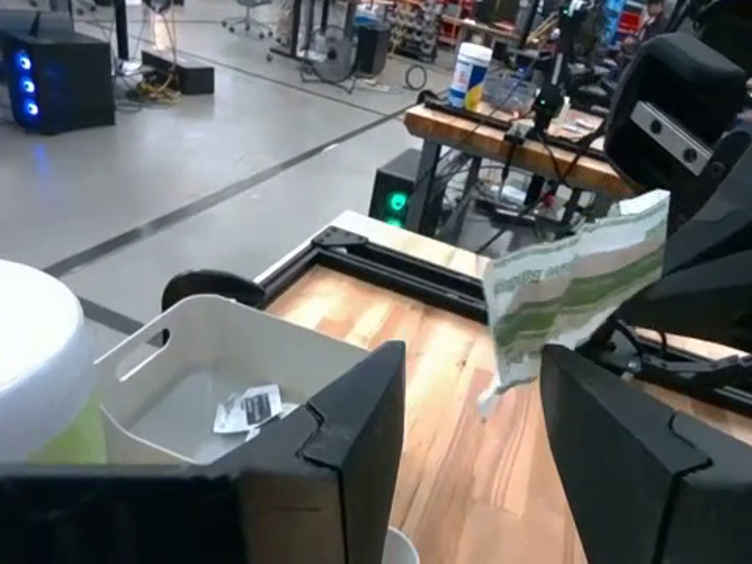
### In the photo, which way is away from the pale green wipes canister @ 14,406 for the gripper, vertically speaking?
up

### To reach the narrow pale green-white strip packet @ 561,282, does the pale green wipes canister @ 14,406 need to go left or right, judging by the image?
right

### Is the pale green wipes canister @ 14,406 located up or down from the narrow pale green-white strip packet @ 561,282, as seen in the picture?
down

